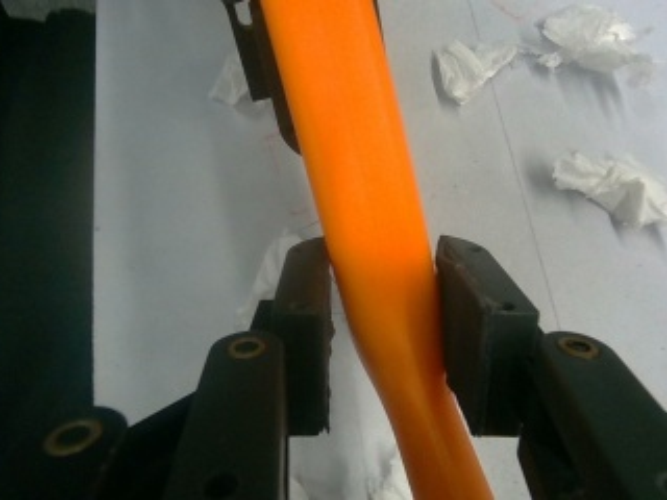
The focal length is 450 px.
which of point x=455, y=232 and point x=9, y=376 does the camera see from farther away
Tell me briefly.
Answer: Point x=9, y=376 is more distant.
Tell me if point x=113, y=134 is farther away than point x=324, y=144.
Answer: yes
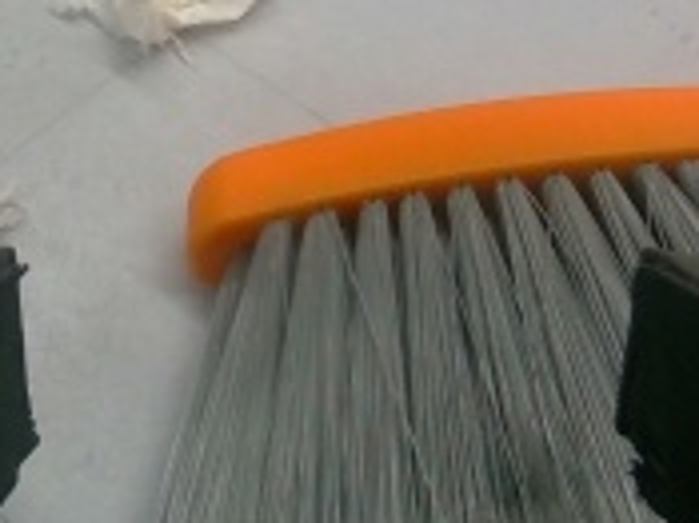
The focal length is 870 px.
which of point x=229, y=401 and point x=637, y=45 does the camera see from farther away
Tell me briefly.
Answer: Point x=637, y=45 is more distant.
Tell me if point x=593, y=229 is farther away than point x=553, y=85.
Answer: no
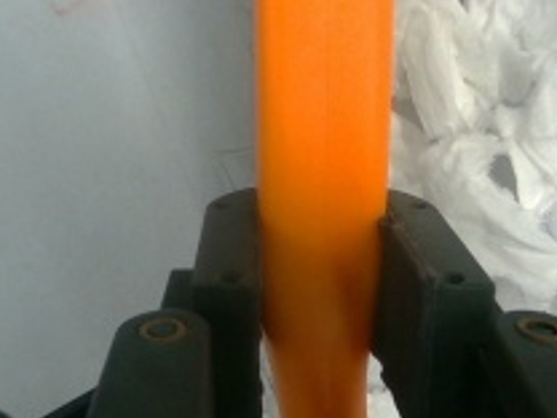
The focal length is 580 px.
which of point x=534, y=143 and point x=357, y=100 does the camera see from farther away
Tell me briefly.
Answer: Point x=534, y=143 is more distant.
